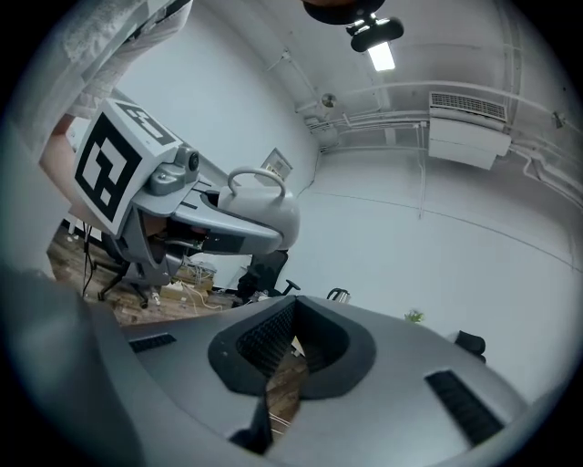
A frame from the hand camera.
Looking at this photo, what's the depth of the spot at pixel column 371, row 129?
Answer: The depth is 160 cm.
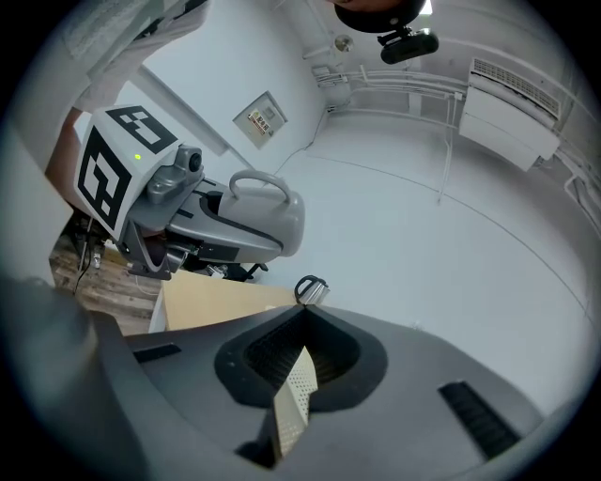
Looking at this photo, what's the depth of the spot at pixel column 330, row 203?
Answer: The depth is 141 cm.
